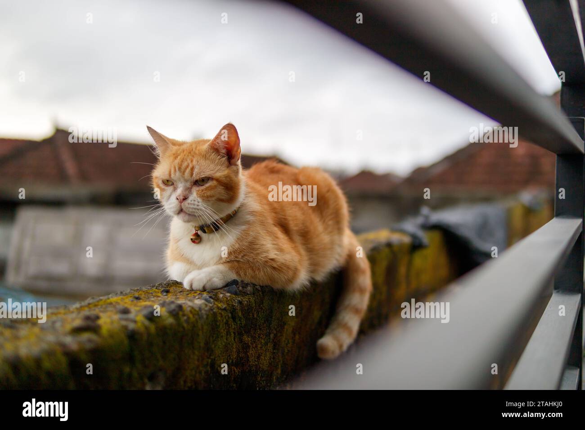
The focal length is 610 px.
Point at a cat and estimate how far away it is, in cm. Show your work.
Position in the image: (257, 227)
Endpoints: (146, 127), (368, 301)
Apparent size = √((368 − 146)² + (301 − 127)²) = 282 px
Real size ≈ 42.0 cm
Distance from the camera = focal length × real size ÷ apparent size = 610 × 42.0 ÷ 282 = 90.9 cm
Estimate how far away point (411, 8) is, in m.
0.463
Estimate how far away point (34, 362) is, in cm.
61.7
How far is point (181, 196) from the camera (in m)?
0.873
